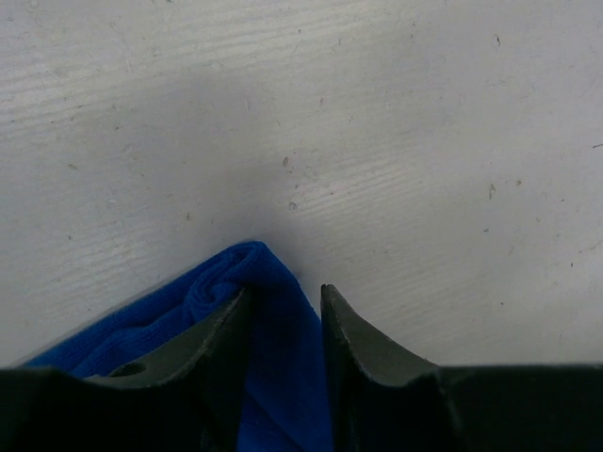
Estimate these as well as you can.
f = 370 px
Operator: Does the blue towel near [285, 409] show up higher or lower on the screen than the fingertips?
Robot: Lower.
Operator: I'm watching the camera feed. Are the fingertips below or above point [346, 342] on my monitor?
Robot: Above.
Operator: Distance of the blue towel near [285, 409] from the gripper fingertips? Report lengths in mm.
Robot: ~62 mm.
